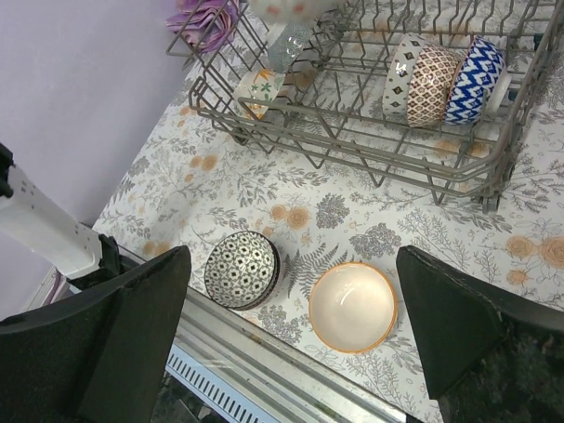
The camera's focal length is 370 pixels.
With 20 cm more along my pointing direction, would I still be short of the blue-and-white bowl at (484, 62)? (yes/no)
yes
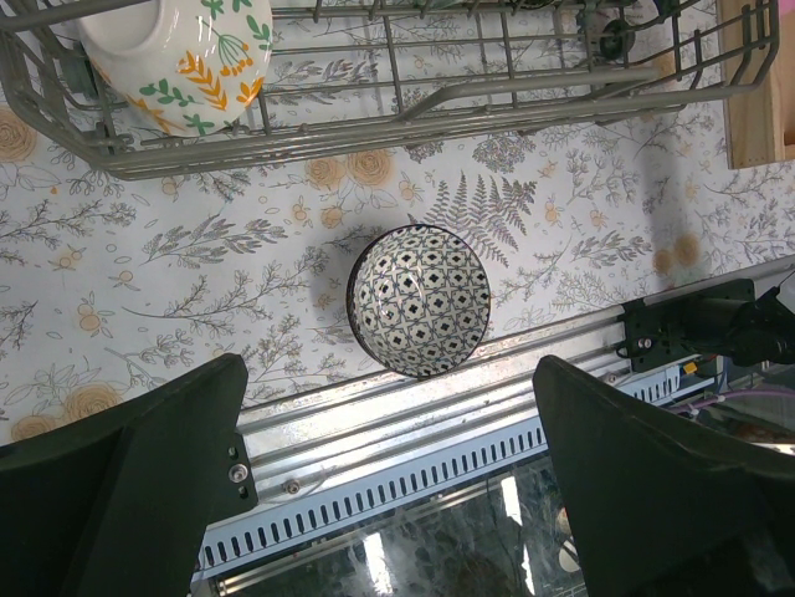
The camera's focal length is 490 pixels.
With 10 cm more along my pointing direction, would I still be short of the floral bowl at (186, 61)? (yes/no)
yes
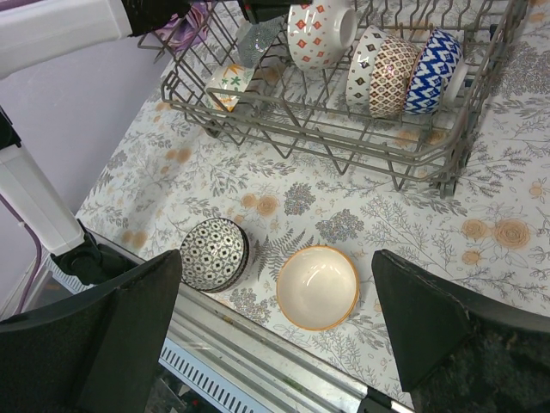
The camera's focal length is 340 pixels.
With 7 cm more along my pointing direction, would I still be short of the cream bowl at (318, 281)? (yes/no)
yes
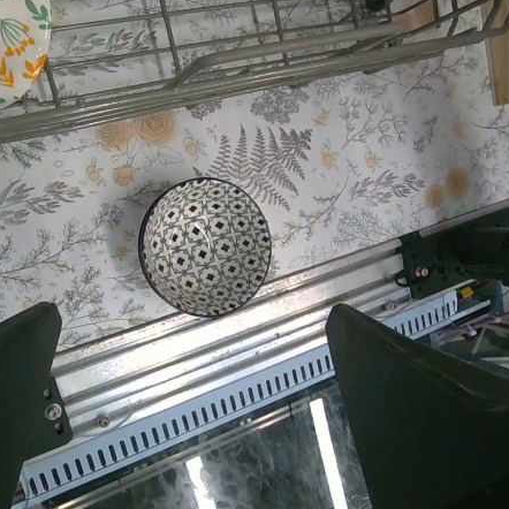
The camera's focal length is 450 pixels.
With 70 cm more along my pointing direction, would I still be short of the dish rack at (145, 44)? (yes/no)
no
